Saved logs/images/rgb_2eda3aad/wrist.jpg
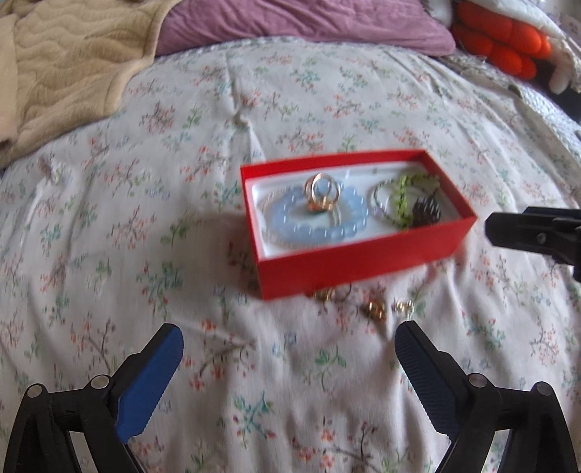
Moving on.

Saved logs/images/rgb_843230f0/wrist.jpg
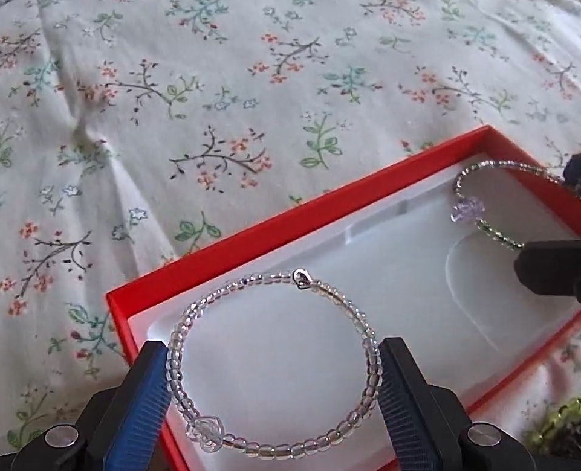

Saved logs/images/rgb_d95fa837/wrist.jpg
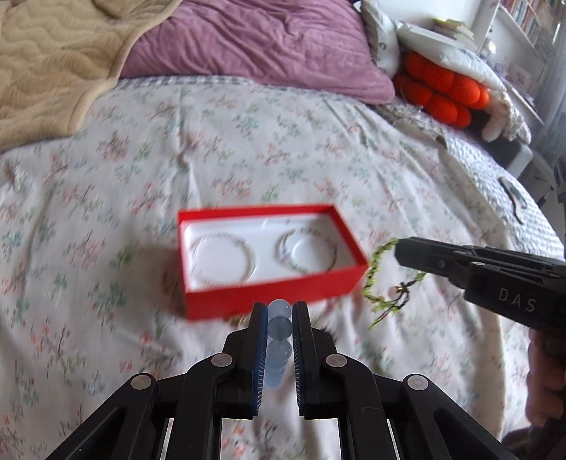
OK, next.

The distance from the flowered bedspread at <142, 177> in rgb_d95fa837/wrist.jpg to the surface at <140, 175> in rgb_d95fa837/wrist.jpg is 0.7 centimeters.
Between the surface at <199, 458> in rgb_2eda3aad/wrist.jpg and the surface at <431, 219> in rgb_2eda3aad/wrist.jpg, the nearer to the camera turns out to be the surface at <199, 458> in rgb_2eda3aad/wrist.jpg.
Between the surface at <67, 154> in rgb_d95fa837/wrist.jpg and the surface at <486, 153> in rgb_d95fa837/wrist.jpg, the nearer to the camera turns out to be the surface at <67, 154> in rgb_d95fa837/wrist.jpg.
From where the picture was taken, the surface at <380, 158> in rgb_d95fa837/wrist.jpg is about 49.0 centimeters away.
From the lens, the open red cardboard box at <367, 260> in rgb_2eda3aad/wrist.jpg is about 18.3 centimeters away.
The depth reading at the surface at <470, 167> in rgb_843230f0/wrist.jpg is 18.7 centimeters.
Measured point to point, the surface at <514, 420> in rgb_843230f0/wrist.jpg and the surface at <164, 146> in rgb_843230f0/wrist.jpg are 23.1 centimeters apart.
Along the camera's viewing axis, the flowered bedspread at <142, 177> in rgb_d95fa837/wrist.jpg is 31.6 centimeters out.
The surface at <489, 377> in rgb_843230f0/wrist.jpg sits 13.7 centimeters from the camera.
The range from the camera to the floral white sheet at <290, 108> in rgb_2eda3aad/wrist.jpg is 33.2 centimeters.
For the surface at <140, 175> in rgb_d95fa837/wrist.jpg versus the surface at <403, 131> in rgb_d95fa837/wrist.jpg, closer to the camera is the surface at <140, 175> in rgb_d95fa837/wrist.jpg.
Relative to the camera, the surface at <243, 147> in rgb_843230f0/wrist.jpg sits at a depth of 24.6 centimeters.
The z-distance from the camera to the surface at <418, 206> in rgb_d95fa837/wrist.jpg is 43.2 centimeters.
